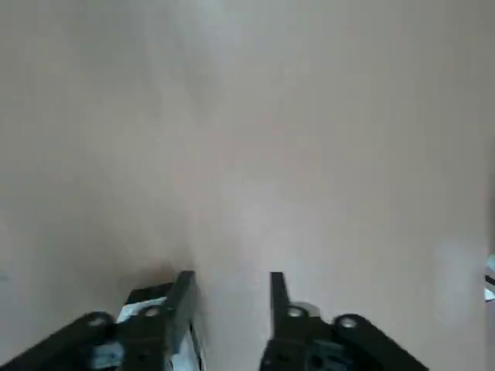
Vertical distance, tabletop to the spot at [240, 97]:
0 millimetres
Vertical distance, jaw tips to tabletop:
224 millimetres
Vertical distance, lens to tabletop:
364 millimetres
